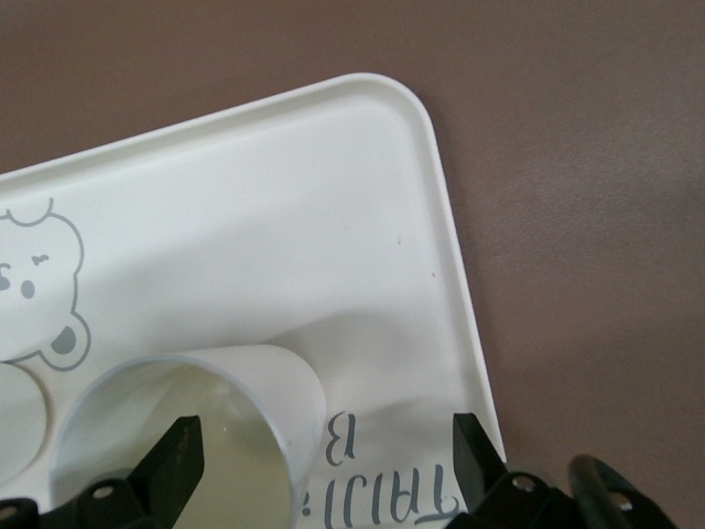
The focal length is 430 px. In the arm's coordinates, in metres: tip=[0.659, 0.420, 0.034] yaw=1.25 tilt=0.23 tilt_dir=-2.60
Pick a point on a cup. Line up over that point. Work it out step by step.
Cup: at (256, 396)
Spot straight below the gripper: (327, 421)
Error right in the picture: about -0.014 m
Error up in the picture: about 0.017 m
Picture right, in the arm's axes = (cos(yaw), sin(yaw)) = (cos(1.25), sin(1.25)) = (0.315, 0.949)
Picture up, in the arm's axes = (-sin(yaw), cos(yaw)) = (-0.949, 0.315)
Move = error right * picture right + error up * picture up = -0.014 * (0.315, 0.949) + 0.017 * (-0.949, 0.315) = (-0.021, -0.008) m
Target = tip + move = (0.659, 0.420) + (-0.021, -0.008) = (0.638, 0.412) m
Length of the move = sqrt((-0.021)^2 + (-0.008)^2) = 0.022 m
Lined up already (within 0.02 m)? 0.022 >= 0.02, so no
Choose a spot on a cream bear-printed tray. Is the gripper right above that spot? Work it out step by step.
Cream bear-printed tray: at (284, 219)
Spot straight below the gripper: (327, 421)
Error right in the picture: about -0.026 m
Error up in the picture: about 0.083 m
Picture right, in the arm's axes = (cos(yaw), sin(yaw)) = (cos(1.25), sin(1.25)) = (0.315, 0.949)
Picture up, in the arm's axes = (-sin(yaw), cos(yaw)) = (-0.949, 0.315)
Move = error right * picture right + error up * picture up = -0.026 * (0.315, 0.949) + 0.083 * (-0.949, 0.315) = (-0.087, 0.001) m
Target = tip + move = (0.659, 0.420) + (-0.087, 0.001) = (0.572, 0.421) m
Length of the move = sqrt((-0.087)^2 + 0.001^2) = 0.087 m
Lined up (within 0.02 m)? 0.087 >= 0.02, so no
